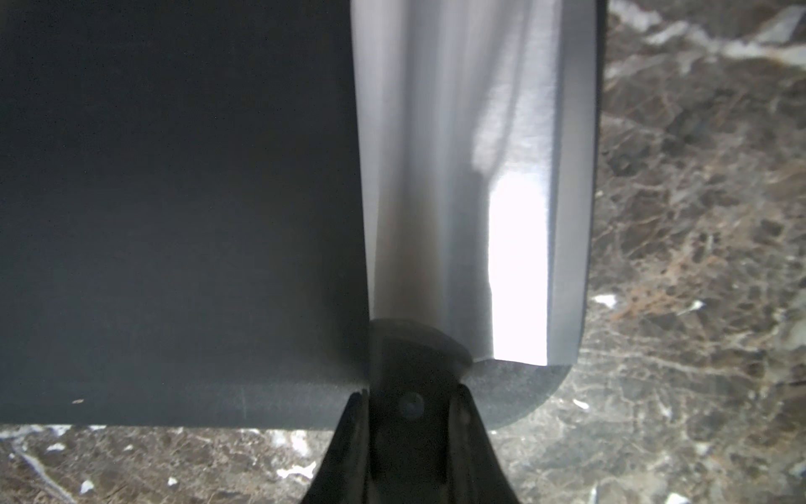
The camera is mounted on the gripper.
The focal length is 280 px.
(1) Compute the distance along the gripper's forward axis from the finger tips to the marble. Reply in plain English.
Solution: Measured along the approach axis, the fingertips are short of the marble by 0.3 in.
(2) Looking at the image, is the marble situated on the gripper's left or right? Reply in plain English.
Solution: In the photo, the marble is found to the right of the gripper.
